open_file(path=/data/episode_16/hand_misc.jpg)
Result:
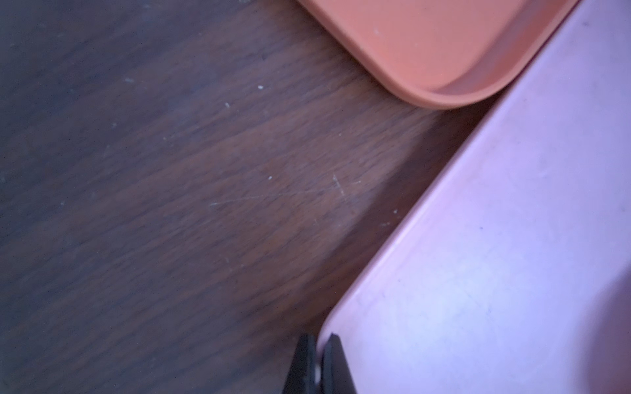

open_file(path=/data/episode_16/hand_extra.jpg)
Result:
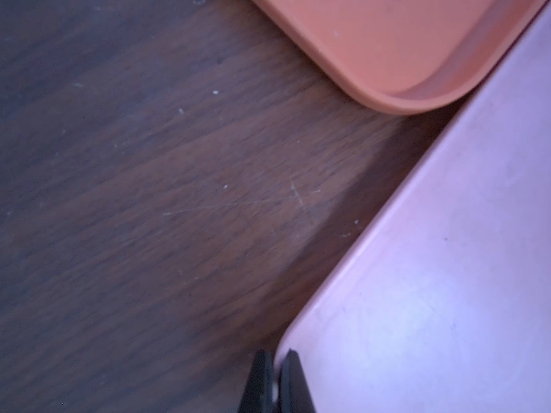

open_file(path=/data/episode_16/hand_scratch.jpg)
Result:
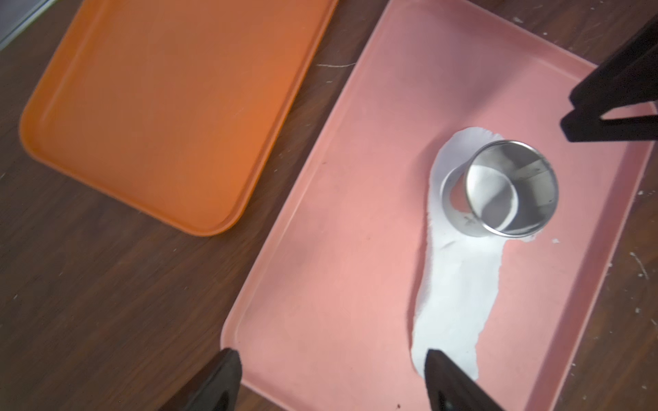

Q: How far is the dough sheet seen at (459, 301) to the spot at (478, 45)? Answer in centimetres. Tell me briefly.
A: approx 23.7 centimeters
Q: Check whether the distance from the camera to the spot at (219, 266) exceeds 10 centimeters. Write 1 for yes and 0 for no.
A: 1
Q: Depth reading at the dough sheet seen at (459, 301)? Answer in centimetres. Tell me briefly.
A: I'd estimate 20.1 centimeters.
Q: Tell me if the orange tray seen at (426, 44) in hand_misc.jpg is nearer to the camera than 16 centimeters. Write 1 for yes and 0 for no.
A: 1
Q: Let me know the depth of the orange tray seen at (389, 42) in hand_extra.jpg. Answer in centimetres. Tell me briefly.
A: Estimated at 9.0 centimeters.
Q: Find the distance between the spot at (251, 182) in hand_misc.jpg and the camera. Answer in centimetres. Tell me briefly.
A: Looks like 8.9 centimeters.
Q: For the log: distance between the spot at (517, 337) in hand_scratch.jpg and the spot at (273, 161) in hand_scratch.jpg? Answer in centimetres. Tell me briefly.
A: Roughly 26.7 centimeters in a straight line.
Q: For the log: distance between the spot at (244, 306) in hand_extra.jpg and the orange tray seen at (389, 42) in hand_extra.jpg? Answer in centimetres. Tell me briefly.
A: Just about 11.2 centimeters.
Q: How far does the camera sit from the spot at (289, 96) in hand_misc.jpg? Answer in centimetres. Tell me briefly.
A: About 8.7 centimeters.
